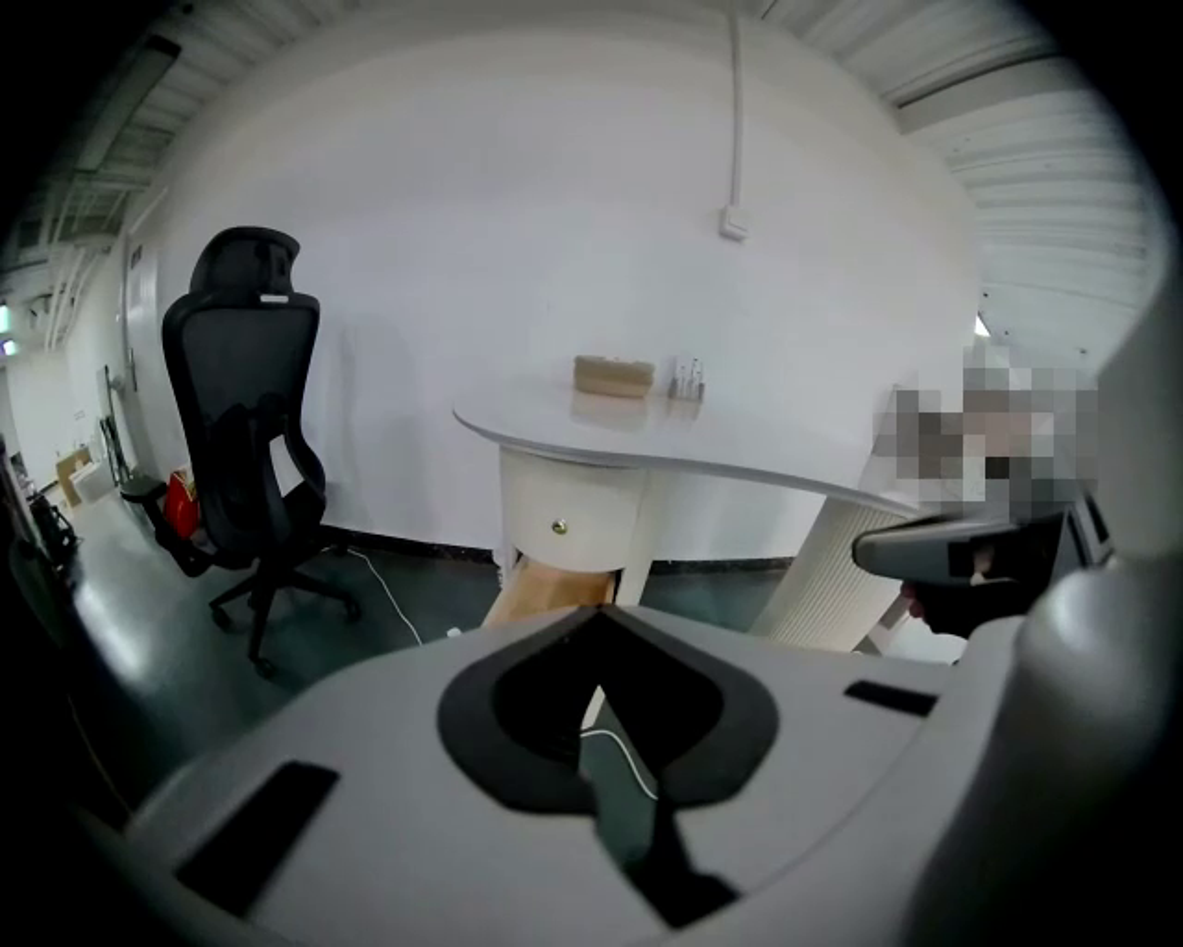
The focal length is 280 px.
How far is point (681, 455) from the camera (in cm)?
33.7
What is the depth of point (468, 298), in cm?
67.5
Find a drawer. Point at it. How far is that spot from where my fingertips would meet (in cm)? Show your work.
Where the fingertips would meet: pixel (611, 601), depth ≈ 11.0 cm
Drawer: pixel (568, 515), depth ≈ 44.3 cm
Ahead = object depth − fingertip depth = 44.3 − 11.0 = 33.3 cm
Right of the fingertips ≈ -4.7 cm
Down from the fingertips ≈ 1.3 cm
Total distance = √(ahead² + right² + down²) = √(33.3² + (-4.7)² + 1.3²) = 33.7 cm
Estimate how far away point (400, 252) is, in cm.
58.7
